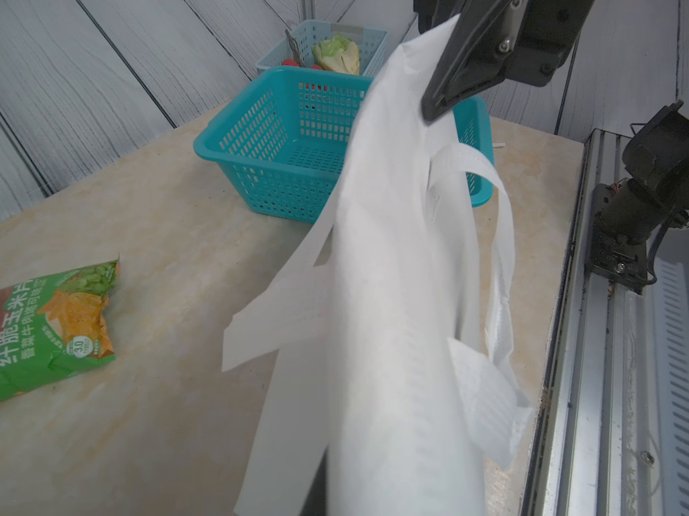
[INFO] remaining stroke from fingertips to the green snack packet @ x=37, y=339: 0.150 meters
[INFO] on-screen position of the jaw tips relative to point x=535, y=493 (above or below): above
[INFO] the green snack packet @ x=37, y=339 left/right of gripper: left
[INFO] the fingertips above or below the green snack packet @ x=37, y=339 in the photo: below
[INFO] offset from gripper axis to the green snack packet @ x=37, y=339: 0.289 meters left; 0.082 meters down
